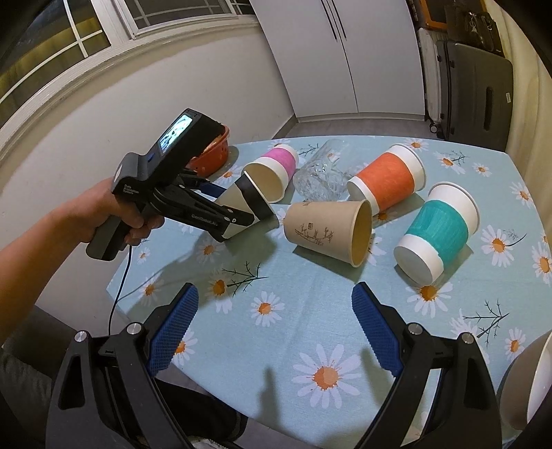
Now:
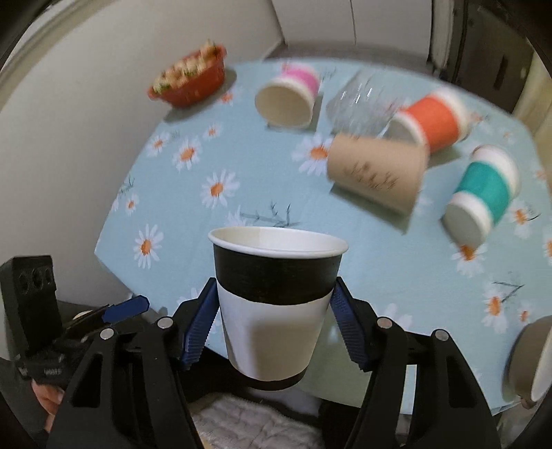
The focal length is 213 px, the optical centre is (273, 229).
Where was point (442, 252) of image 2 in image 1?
[397, 296]
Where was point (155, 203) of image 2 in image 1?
[161, 257]
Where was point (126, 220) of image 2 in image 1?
[137, 267]
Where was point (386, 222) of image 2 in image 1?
[339, 274]
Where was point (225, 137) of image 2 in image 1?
hidden
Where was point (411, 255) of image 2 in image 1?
hidden
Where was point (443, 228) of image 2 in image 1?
[400, 273]
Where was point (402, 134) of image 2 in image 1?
[356, 194]
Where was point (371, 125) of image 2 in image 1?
[327, 191]
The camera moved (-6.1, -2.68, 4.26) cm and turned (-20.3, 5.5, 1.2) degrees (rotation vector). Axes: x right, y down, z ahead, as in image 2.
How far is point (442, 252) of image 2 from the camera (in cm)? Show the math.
Match in image 1: (397, 296)
Lens distortion: too large to triangulate
Estimated depth ≈ 16.2 cm
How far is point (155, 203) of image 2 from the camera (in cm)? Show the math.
Match in image 1: (161, 257)
Lens distortion: too large to triangulate
Estimated depth ≈ 28.8 cm
